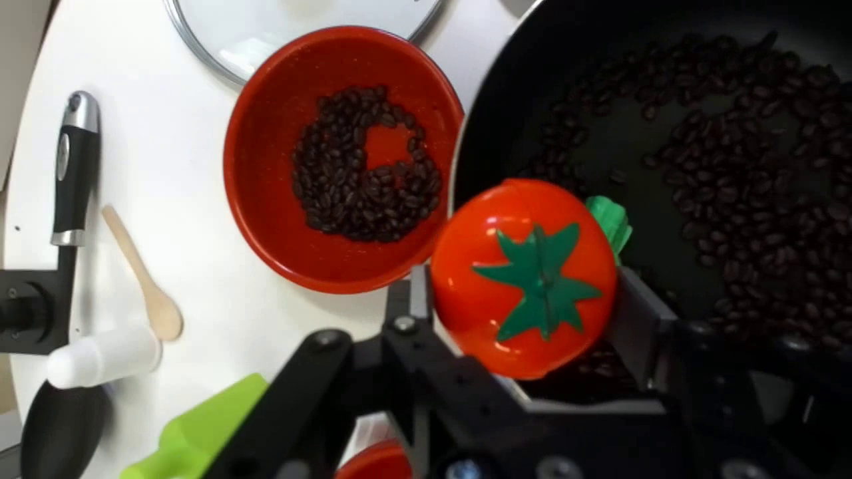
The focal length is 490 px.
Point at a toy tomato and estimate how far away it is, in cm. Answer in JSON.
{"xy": [522, 257], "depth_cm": 14.0}
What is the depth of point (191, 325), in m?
0.41
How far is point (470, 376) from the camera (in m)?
0.10
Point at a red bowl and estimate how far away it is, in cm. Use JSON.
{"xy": [341, 57], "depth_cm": 31.3}
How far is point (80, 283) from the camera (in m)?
0.44
